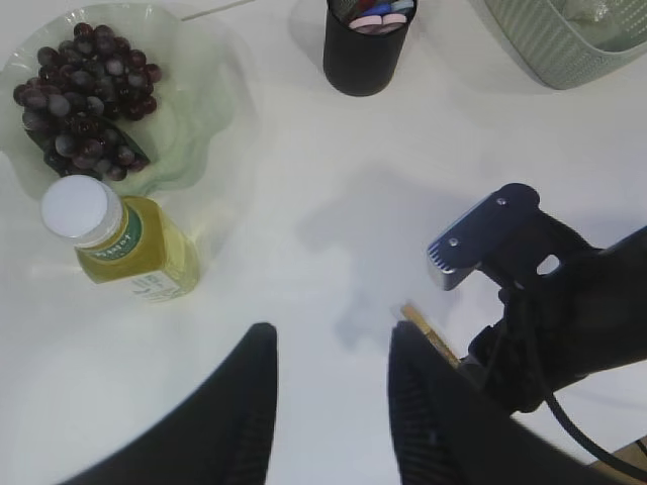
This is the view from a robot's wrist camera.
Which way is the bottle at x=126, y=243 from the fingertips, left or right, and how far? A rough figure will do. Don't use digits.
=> Left: thirteen centimetres
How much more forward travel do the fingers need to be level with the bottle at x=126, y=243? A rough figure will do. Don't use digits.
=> Twenty centimetres
